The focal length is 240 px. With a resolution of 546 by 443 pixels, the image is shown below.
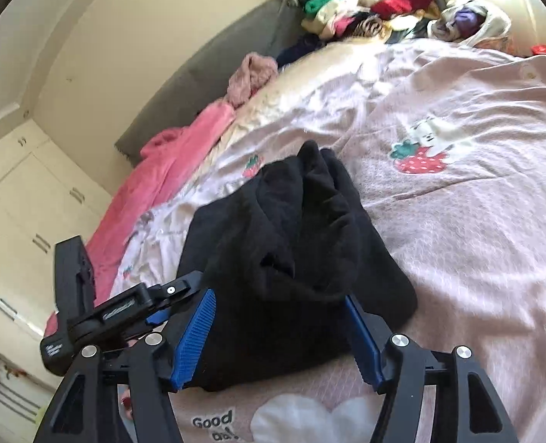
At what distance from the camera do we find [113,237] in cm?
83.4

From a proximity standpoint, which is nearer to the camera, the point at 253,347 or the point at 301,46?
the point at 253,347

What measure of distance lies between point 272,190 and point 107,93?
2693 mm

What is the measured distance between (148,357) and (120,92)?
8.807ft

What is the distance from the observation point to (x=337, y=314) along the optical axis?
0.108 m

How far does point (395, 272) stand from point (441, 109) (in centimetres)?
21.7

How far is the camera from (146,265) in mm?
489

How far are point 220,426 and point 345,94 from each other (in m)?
0.500

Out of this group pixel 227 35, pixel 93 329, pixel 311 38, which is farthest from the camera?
pixel 227 35

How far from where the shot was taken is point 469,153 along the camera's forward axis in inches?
5.75

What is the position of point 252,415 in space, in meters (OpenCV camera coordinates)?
(-0.016, 0.141, 0.128)

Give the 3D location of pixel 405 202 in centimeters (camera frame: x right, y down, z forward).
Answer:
(10.7, -1.7, 16.9)

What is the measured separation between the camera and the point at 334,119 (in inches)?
12.92

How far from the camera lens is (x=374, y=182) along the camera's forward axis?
8.24 inches

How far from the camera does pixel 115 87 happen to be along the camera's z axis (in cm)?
173.0

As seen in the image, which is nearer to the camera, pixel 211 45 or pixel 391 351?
pixel 391 351

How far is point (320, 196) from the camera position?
0.591 feet

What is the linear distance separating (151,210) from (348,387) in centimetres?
86.6

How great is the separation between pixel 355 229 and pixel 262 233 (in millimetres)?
61

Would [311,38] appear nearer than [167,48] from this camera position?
Yes

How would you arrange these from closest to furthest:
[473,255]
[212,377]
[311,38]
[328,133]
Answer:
[473,255], [212,377], [328,133], [311,38]

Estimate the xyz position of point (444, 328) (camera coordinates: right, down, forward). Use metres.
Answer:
(0.089, 0.055, 0.089)

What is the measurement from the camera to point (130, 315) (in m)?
0.138
